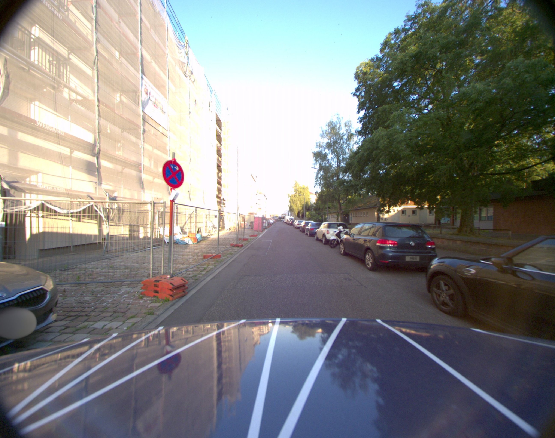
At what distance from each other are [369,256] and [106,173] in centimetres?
1275

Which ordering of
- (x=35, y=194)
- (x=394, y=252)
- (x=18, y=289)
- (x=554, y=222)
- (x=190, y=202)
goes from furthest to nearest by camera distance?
1. (x=190, y=202)
2. (x=554, y=222)
3. (x=35, y=194)
4. (x=394, y=252)
5. (x=18, y=289)

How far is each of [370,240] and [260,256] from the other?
4922 millimetres

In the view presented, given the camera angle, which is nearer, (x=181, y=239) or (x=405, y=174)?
(x=405, y=174)

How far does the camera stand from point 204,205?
19079 mm

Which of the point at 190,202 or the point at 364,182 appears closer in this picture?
the point at 364,182

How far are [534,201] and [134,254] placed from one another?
2863 cm

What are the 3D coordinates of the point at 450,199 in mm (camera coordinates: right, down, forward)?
(8227, -1053, 9344)

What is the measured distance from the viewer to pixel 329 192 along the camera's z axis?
26.3m

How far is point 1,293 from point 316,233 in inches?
542

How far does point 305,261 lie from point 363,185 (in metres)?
8.66

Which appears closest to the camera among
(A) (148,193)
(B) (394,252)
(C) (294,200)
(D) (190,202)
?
(B) (394,252)

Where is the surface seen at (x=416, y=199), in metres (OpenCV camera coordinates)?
(8.36, -1.35, 11.78)

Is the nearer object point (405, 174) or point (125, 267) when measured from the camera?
point (125, 267)

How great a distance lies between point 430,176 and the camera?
35.3 ft

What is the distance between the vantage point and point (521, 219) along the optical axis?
16823 mm

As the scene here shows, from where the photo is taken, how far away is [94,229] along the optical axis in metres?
9.31

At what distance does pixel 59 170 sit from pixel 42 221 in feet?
6.89

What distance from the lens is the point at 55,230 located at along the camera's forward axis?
25.2 feet

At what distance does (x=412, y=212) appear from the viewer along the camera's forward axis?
2976 centimetres

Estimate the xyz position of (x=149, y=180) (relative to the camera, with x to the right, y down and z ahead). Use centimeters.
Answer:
(-874, -274, 1318)

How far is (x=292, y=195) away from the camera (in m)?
74.4

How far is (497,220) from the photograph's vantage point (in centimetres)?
1868
